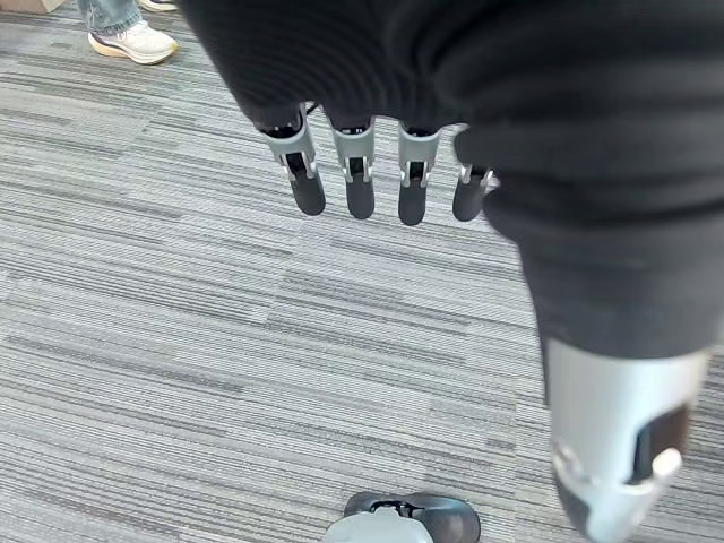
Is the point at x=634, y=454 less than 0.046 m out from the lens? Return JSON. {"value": false}
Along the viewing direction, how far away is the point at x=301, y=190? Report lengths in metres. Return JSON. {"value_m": 0.158}
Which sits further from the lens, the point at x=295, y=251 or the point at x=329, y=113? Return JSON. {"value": "point at x=295, y=251"}
